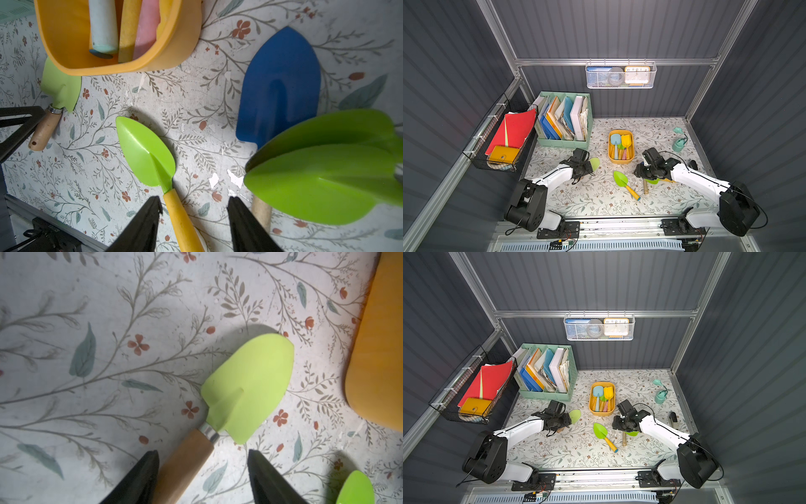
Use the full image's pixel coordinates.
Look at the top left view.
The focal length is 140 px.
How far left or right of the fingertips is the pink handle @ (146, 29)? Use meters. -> 0.051 to the left
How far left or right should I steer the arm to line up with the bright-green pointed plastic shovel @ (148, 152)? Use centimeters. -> 6.5 to the left
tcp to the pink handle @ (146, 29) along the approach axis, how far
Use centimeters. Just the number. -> 10.3
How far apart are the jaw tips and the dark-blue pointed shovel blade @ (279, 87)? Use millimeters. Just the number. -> 113
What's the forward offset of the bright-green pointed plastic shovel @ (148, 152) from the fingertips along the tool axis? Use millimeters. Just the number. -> 94
